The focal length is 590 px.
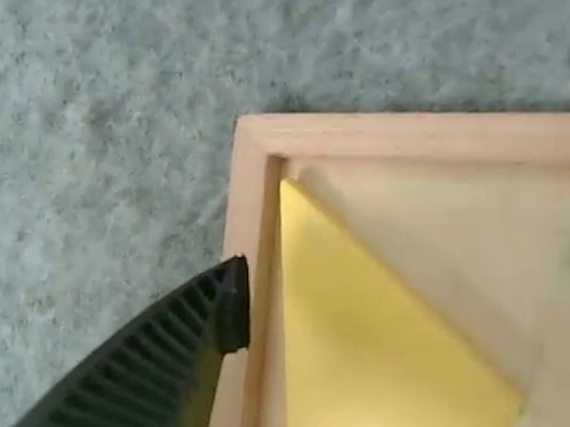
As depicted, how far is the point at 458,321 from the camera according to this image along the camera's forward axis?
4.82 inches

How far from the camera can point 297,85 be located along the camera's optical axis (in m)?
0.14

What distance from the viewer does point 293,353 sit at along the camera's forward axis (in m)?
0.14

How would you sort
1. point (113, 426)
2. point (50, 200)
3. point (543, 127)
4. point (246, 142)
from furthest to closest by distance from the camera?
1. point (50, 200)
2. point (246, 142)
3. point (543, 127)
4. point (113, 426)

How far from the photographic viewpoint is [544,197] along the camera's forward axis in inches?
4.51

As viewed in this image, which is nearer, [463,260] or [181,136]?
[463,260]

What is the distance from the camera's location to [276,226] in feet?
0.47

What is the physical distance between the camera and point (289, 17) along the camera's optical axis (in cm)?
14.2

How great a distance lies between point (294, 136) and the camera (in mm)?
133

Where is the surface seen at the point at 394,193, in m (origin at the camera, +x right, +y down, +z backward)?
(0.023, -0.004, -0.128)

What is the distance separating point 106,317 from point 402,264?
0.08 m

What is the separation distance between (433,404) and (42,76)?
5.58 inches

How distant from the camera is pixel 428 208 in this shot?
0.12 m

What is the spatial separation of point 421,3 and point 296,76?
3.3 cm

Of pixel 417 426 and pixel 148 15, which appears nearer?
pixel 417 426

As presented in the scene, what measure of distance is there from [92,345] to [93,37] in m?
0.09

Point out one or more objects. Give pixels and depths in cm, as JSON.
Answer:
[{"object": "flat yellow triangle", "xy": [370, 354], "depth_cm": 13.0}]

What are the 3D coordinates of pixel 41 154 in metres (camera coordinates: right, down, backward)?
(-0.073, -0.018, -0.177)
